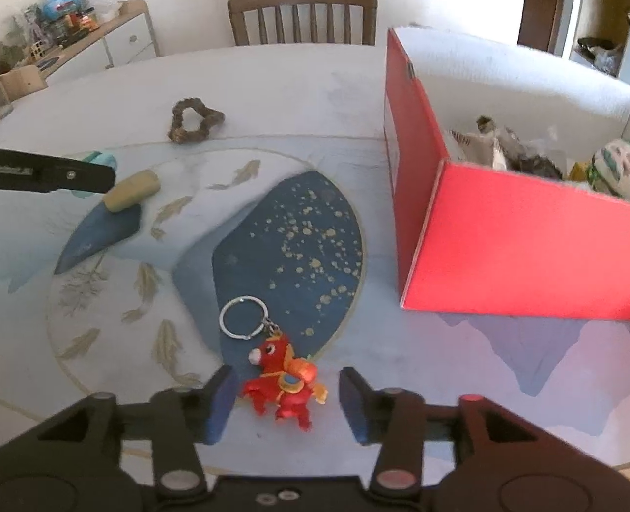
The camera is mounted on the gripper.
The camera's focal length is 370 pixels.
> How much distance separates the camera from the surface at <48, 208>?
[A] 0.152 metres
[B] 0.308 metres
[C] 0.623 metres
B
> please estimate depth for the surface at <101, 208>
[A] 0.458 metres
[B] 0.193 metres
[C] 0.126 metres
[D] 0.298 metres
D
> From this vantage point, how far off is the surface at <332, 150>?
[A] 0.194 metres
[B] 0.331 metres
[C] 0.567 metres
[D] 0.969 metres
B
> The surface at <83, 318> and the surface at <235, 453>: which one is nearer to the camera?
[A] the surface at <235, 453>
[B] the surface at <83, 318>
A
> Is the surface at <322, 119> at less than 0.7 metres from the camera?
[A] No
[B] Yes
B
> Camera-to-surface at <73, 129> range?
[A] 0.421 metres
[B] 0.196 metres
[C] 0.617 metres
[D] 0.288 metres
A
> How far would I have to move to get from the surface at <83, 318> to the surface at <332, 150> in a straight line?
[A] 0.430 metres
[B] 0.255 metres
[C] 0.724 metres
B
